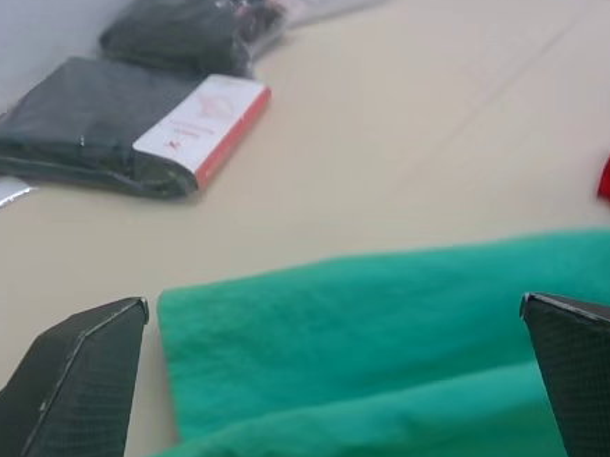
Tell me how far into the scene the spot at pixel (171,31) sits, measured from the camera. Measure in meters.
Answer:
0.554 m
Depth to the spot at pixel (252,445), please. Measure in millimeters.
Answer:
166 mm
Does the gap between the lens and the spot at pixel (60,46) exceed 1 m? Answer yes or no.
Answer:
no
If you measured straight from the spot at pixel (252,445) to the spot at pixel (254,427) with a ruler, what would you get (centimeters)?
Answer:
0.6 cm
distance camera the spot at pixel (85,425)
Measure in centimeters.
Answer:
6.9 cm
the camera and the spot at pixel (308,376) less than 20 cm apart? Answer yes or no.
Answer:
no
